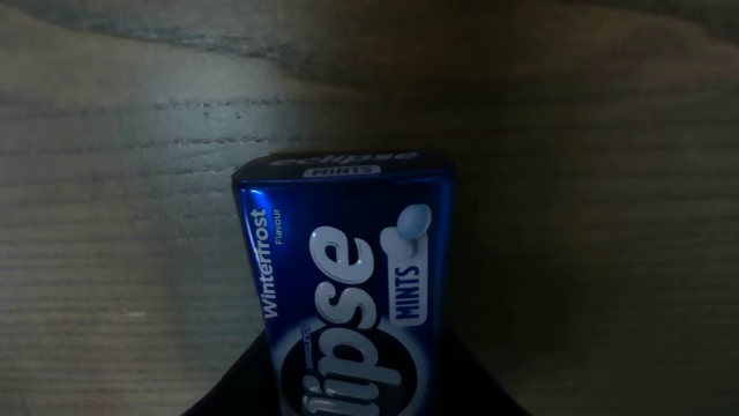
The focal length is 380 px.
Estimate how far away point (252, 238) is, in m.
0.07
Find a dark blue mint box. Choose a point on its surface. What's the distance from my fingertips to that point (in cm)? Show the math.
Where the fingertips would meet: pixel (371, 324), depth ≈ 9.8 cm
Dark blue mint box: pixel (344, 213), depth ≈ 6.6 cm
Forward = object depth − fingertip depth = 6.6 − 9.8 = -3.2 cm
Right of the fingertips ≈ -0.5 cm
Down from the fingertips ≈ -2.9 cm
Straight-line distance = √(forward² + right² + down²) = √((-3.2)² + (-0.5)² + (-2.9)²) = 4.3 cm
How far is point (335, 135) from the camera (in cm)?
8.7
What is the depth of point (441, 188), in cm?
6.5
